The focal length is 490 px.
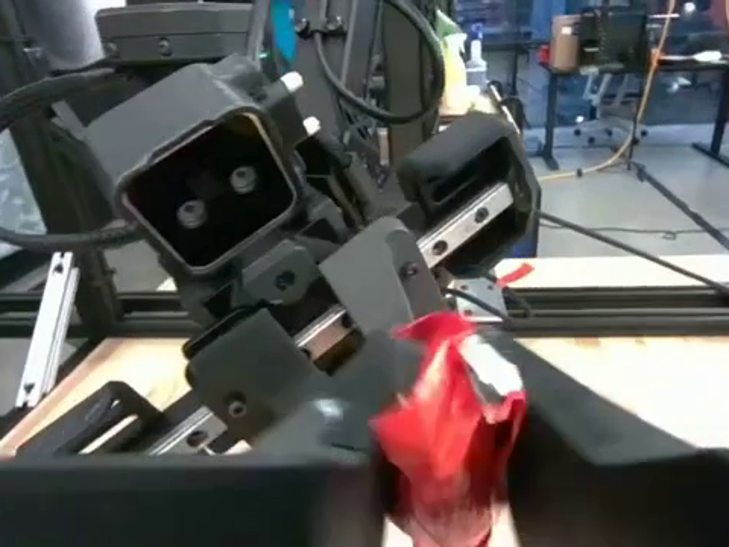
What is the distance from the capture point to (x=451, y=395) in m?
0.082

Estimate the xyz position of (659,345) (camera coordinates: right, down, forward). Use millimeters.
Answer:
(294, 72, 468)

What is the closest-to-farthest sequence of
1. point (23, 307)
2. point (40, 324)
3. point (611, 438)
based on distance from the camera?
point (611, 438) < point (40, 324) < point (23, 307)

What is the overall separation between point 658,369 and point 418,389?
449 millimetres

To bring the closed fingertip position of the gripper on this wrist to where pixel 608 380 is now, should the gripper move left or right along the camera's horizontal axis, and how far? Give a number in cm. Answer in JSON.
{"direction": "right", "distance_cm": 20.3}

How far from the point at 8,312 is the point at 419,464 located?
0.697 metres

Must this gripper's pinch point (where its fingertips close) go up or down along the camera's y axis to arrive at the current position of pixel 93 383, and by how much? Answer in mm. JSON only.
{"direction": "down", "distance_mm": 89}

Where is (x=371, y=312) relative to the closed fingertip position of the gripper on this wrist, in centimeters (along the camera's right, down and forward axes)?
(-1.6, -0.7, 3.7)

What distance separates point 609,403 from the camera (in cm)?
6.9

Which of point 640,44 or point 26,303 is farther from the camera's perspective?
point 640,44

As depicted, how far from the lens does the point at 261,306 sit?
0.516ft

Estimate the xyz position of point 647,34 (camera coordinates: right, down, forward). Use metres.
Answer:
(1.929, -1.629, 3.192)

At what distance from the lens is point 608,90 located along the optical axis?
12.353ft

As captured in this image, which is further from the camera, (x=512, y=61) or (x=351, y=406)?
(x=512, y=61)

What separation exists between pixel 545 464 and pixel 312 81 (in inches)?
10.26

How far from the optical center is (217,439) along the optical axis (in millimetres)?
161

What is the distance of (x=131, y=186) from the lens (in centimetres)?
13.7

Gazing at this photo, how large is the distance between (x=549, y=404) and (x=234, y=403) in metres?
0.100

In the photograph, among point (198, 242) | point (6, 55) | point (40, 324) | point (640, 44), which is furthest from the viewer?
point (640, 44)

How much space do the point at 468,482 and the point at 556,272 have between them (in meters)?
0.562

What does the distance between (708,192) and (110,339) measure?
3530 mm

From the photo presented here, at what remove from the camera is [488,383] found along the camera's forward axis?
0.081 meters

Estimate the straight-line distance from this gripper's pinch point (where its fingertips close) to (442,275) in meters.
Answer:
0.089

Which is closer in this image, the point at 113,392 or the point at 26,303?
the point at 113,392

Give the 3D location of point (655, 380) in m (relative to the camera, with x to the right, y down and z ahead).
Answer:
(0.262, 0.097, 0.425)

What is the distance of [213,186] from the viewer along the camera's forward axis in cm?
14.8

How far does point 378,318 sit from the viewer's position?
14.5 cm
